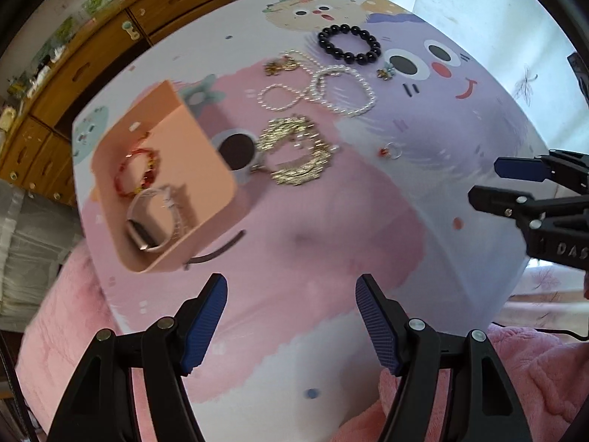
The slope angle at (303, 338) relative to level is 0°.
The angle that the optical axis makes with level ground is 78°.
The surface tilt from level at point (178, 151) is 1°.
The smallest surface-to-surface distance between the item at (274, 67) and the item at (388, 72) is 10cm.
